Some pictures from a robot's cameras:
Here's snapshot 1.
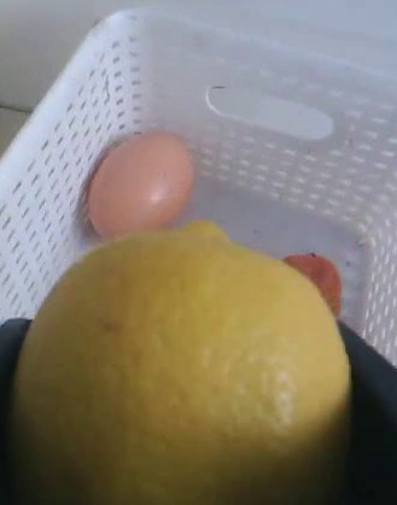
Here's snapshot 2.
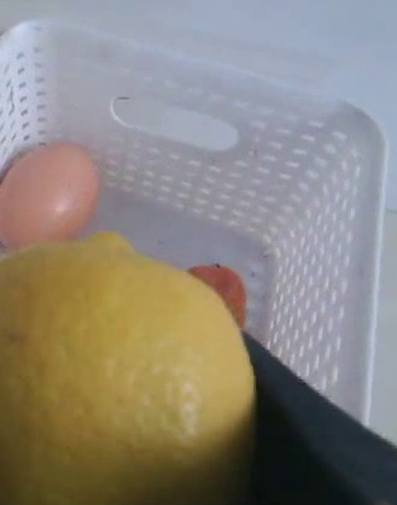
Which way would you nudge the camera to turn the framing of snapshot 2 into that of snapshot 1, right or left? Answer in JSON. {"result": "left"}
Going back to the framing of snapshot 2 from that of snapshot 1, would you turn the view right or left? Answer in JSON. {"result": "right"}
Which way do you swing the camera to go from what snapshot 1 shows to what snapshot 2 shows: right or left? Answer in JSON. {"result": "right"}
